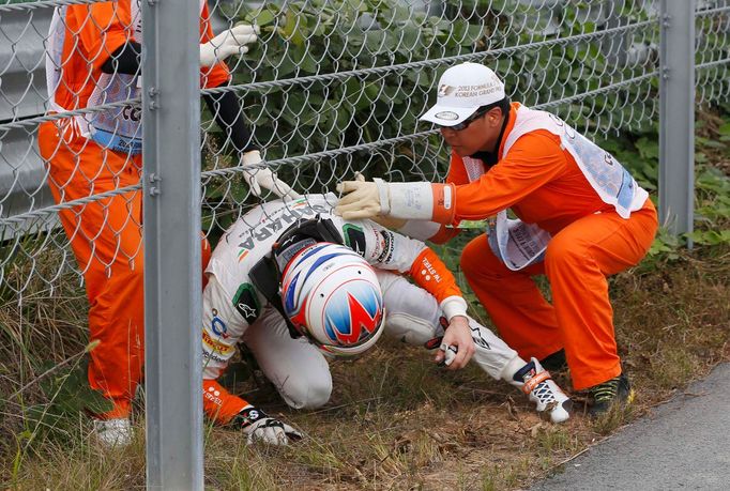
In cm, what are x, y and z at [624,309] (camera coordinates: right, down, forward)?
(119, 29, 1148)

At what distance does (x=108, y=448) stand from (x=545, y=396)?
6.87ft

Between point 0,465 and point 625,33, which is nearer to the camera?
point 0,465

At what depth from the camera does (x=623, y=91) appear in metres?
14.4

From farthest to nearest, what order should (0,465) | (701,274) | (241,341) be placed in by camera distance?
(701,274) → (241,341) → (0,465)

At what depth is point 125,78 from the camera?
8.35 metres

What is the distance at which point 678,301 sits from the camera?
11648mm

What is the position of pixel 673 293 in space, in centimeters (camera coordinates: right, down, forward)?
(145, 23, 1180)

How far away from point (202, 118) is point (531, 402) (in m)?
1.77

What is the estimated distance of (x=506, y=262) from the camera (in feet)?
33.0

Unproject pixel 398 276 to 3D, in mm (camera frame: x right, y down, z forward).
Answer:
(128, 118, 9555)

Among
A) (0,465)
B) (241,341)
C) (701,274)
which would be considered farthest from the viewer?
(701,274)

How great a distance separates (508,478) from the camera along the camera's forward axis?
8164 mm

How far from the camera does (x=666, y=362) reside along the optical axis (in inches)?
409

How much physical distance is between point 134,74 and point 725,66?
332 inches

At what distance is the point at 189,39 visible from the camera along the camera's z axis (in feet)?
22.4

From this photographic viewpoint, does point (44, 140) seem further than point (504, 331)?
No

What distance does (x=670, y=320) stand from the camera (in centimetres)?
1132

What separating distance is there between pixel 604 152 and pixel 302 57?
132 cm

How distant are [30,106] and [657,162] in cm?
546

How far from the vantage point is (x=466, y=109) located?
9164mm

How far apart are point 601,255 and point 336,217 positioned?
1.14 metres
